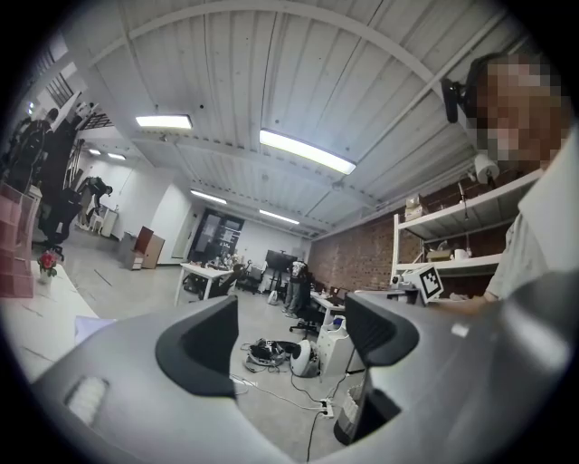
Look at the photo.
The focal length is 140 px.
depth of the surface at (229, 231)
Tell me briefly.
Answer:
About 4.89 metres from the camera.
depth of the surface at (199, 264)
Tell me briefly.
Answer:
About 2.23 metres from the camera.
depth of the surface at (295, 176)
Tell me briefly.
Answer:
About 2.24 metres from the camera.
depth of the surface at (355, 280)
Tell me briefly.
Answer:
About 2.57 metres from the camera.
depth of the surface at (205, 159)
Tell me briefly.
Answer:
About 2.59 metres from the camera.
